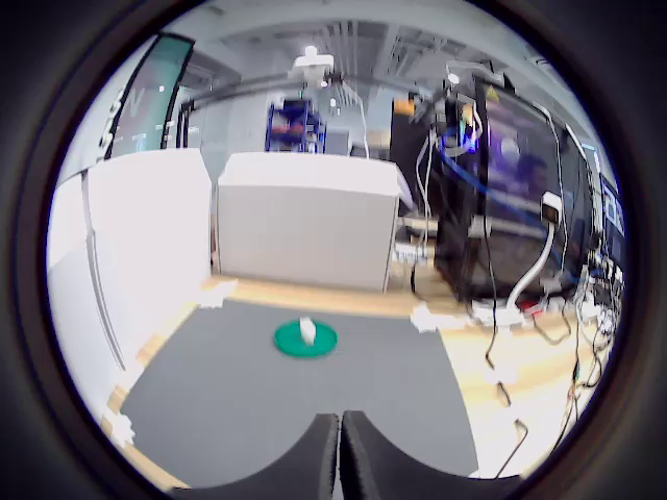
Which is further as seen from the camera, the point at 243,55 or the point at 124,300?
the point at 243,55

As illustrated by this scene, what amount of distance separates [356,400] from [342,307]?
218 mm

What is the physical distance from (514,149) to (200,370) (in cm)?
62.2

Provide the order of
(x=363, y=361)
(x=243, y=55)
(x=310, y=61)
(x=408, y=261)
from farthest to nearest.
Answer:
(x=243, y=55) → (x=408, y=261) → (x=310, y=61) → (x=363, y=361)

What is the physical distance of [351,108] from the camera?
14.438ft

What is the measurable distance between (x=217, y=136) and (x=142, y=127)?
2.032 m

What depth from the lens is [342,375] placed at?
12.71 inches

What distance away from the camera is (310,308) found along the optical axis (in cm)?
47.5

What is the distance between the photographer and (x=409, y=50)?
284.1 centimetres

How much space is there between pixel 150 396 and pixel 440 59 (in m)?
4.136

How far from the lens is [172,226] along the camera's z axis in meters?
0.391

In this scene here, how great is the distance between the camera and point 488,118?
39.4 cm

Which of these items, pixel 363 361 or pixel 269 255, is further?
pixel 269 255

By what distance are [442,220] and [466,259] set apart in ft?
0.581

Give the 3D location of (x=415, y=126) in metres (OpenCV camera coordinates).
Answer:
(0.180, -0.303, 0.589)

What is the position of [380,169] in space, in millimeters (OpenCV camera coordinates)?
(83, -167, 531)

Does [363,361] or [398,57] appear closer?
[363,361]

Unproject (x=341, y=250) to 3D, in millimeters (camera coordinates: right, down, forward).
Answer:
(8, -14, 532)

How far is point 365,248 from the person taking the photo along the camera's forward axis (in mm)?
526

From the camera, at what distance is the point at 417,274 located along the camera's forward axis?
64.8cm

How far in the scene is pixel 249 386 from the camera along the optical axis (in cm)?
28.4

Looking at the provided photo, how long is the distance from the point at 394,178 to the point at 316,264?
8.39 inches

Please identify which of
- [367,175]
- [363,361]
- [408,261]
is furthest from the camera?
[408,261]
